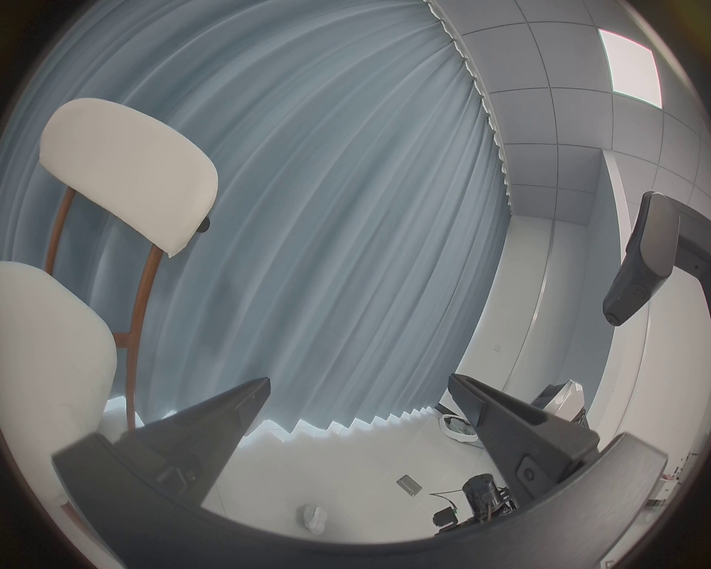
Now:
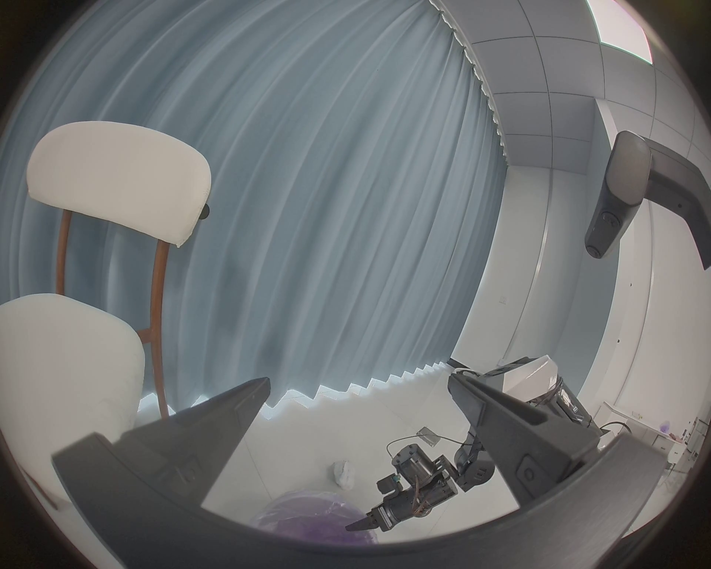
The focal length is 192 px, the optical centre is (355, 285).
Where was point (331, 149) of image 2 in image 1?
[345, 181]
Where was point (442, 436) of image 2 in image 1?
[423, 486]
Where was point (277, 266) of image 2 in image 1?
[273, 291]
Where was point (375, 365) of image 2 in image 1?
[361, 404]
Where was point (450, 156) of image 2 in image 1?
[458, 202]
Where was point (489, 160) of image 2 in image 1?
[495, 208]
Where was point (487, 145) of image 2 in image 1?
[494, 194]
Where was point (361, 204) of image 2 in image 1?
[367, 240]
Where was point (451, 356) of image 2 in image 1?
[440, 401]
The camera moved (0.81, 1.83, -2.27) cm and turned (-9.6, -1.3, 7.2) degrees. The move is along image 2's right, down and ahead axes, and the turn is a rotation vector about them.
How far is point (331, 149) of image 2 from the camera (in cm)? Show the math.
Same point in image 1: (345, 181)
Lens distortion: too large to triangulate
Depth ≈ 55.5 cm
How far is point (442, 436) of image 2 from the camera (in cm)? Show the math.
Same point in image 1: (423, 486)
Lens distortion: too large to triangulate
Depth ≈ 81.9 cm
